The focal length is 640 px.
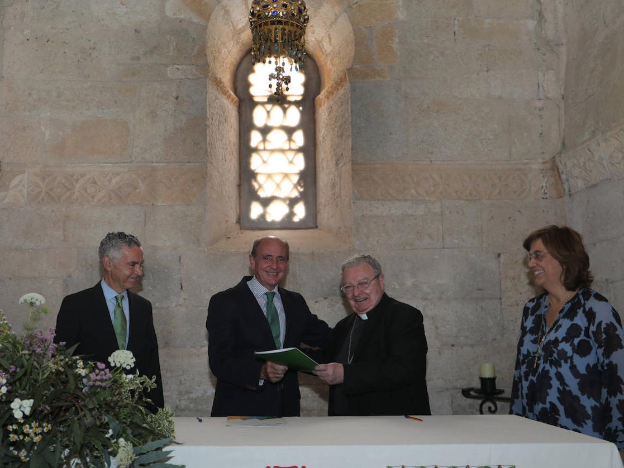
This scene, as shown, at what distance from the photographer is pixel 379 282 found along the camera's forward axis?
3.50 metres

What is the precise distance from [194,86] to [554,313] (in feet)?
10.2

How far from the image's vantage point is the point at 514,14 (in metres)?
5.04

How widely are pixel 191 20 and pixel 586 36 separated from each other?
296cm

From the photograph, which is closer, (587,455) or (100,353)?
(587,455)

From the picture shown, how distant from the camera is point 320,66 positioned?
5562 mm

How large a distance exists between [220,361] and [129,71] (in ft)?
8.40

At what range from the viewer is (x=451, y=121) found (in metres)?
4.93

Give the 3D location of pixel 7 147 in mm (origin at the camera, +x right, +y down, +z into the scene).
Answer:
(-2247, -641, 4710)

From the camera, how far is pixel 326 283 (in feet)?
15.5

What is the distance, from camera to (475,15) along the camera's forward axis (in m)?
5.03

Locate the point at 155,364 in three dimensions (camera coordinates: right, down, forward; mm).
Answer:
(-936, 784, 3815)

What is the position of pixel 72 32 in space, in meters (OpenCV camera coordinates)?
(-1.83, -1.54, 4.87)

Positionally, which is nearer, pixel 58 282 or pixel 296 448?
pixel 296 448

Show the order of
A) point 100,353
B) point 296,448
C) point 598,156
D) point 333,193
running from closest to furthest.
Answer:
point 296,448, point 100,353, point 598,156, point 333,193

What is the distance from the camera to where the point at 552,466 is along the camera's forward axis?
2176 mm

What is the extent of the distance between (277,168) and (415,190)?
1.24 m

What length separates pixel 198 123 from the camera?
4.85 m

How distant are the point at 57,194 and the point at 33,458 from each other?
3.17 meters

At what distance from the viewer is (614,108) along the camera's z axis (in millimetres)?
4163

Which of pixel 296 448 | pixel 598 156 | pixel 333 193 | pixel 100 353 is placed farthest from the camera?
pixel 333 193

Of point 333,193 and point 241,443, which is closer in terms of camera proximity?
point 241,443

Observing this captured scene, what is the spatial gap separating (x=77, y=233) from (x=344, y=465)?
3206 mm
